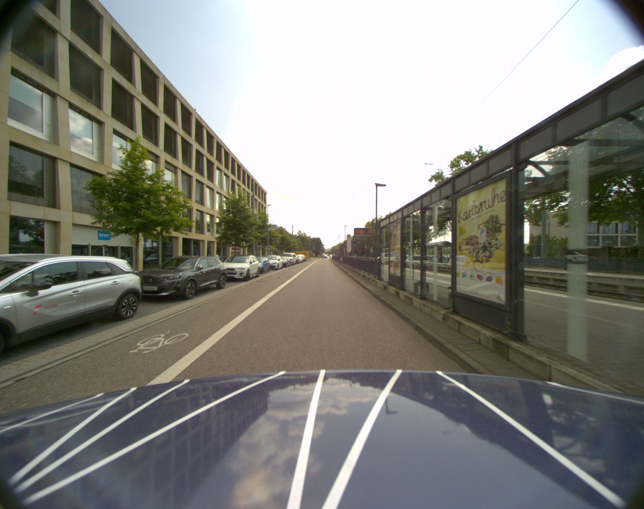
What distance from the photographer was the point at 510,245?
9.52 feet

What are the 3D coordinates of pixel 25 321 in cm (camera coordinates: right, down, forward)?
(-480, 104, 365)

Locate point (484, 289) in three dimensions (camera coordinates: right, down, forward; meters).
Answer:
(2.40, 0.49, 3.36)

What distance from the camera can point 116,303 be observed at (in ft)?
17.5

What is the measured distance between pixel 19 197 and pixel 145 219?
7.51m

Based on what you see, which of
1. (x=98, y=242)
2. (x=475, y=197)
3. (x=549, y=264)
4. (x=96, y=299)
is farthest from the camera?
(x=549, y=264)

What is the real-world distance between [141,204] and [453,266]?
43.2ft

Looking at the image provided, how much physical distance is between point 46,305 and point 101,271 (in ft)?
4.52

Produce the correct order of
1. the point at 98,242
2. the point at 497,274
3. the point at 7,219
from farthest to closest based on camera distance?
the point at 98,242, the point at 7,219, the point at 497,274

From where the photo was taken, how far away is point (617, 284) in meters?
10.1

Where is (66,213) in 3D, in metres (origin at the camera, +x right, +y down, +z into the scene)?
(-15.42, -2.60, 13.58)

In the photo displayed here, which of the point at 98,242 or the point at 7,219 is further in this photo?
the point at 98,242

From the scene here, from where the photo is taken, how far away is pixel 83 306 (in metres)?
4.57

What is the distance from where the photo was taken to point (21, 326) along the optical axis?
3587 mm

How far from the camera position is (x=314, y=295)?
9.23m

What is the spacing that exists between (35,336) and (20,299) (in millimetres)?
682

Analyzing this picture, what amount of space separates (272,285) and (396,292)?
7.47 meters

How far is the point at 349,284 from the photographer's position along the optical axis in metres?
12.3

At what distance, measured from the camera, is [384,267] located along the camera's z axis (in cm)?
889

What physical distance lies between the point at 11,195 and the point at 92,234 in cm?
433

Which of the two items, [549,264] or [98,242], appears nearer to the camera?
[98,242]

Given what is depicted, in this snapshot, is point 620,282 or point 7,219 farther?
point 7,219

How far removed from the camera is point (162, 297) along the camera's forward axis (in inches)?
292
